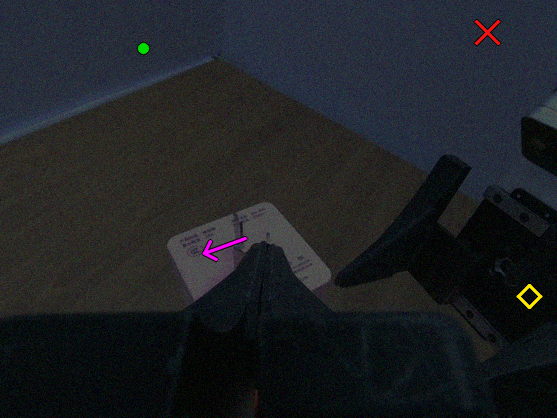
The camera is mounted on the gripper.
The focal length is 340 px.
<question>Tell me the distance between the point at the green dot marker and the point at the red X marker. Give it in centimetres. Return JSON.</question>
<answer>{"result_cm": 56.6}</answer>
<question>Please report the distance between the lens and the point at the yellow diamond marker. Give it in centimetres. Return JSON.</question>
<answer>{"result_cm": 20.5}</answer>
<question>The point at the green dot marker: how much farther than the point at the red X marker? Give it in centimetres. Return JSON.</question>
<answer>{"result_cm": 9.2}</answer>
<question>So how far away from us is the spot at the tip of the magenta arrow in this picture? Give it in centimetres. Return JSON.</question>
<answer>{"result_cm": 15.7}</answer>
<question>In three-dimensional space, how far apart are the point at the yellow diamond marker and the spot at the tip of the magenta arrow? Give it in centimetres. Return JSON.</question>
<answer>{"result_cm": 19.5}</answer>
